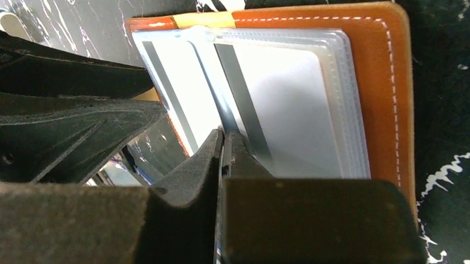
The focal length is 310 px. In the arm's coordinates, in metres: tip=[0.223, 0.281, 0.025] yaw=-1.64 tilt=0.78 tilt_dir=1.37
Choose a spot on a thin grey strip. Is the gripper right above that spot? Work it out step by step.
Thin grey strip: pixel (229, 62)
Going straight down, the gripper lands at: (240, 121)
Gap right in the picture ≈ 0.003 m
Gap up in the picture ≈ 0.044 m
Picture right, in the arm's axes = (cos(yaw), sin(yaw)) = (cos(-1.64), sin(-1.64)) = (-0.069, -0.998)
Picture up, in the arm's axes = (-sin(yaw), cos(yaw)) = (0.998, -0.069)
Move = gap right × picture right + gap up × picture up = 0.003 × (-0.069, -0.998) + 0.044 × (0.998, -0.069) = (0.044, -0.006) m
Target = tip + move = (0.223, 0.281) + (0.044, -0.006) = (0.267, 0.275) m
Distance to move = √(0.044² + (-0.006)²) = 0.044 m
Lined up (within 0.02 m)? 0.044 ≥ 0.02, so no
